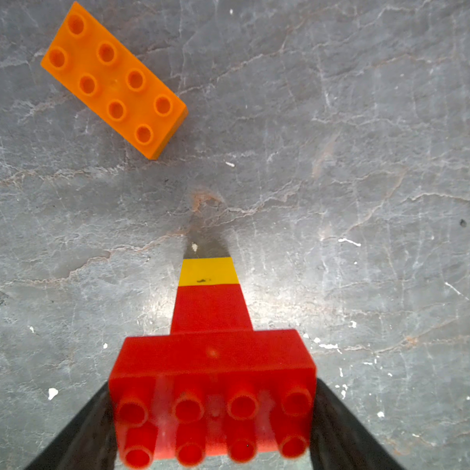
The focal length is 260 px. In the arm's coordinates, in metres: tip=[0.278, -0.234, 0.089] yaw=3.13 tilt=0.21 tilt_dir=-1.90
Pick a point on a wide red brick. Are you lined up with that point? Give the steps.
Wide red brick: at (210, 357)
Where the gripper would land: (215, 386)
Offset right in the picture: about -0.002 m
Offset up in the picture: about 0.015 m
Picture right, in the arm's axes = (cos(yaw), sin(yaw)) = (cos(3.13), sin(3.13)) = (-1.000, 0.012)
Picture up, in the arm's axes = (-sin(yaw), cos(yaw)) = (-0.012, -1.000)
Move = offset right * picture right + offset up * picture up = -0.002 * (-1.000, 0.012) + 0.015 * (-0.012, -1.000) = (0.002, -0.015) m
Goal = tip + move = (0.278, -0.234) + (0.002, -0.015) = (0.280, -0.249) m
Length of the move = sqrt(0.002^2 + (-0.015)^2) = 0.015 m
Lined up (within 0.02 m)? 0.015 < 0.02, so yes
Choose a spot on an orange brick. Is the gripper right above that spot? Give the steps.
Orange brick: at (113, 81)
Where the gripper would land: (215, 386)
Offset right in the picture: about -0.044 m
Offset up in the picture: about 0.108 m
Picture right, in the arm's axes = (cos(yaw), sin(yaw)) = (cos(3.13), sin(3.13)) = (-1.000, 0.012)
Picture up, in the arm's axes = (-sin(yaw), cos(yaw)) = (-0.012, -1.000)
Move = offset right * picture right + offset up * picture up = -0.044 * (-1.000, 0.012) + 0.108 * (-0.012, -1.000) = (0.043, -0.109) m
Goal = tip + move = (0.278, -0.234) + (0.043, -0.109) = (0.321, -0.343) m
Length of the move = sqrt(0.043^2 + (-0.109)^2) = 0.117 m
Lined up (within 0.02 m)? 0.117 >= 0.02, so no
